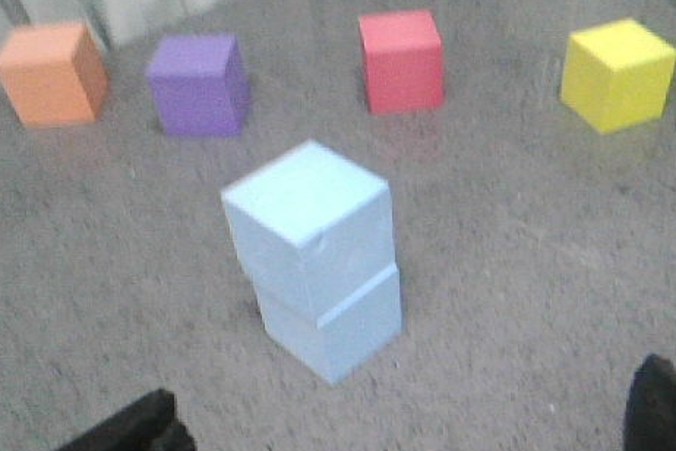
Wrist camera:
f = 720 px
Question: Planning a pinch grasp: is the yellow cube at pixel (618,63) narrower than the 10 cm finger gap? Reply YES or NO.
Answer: YES

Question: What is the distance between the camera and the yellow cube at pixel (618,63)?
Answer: 54.2 cm

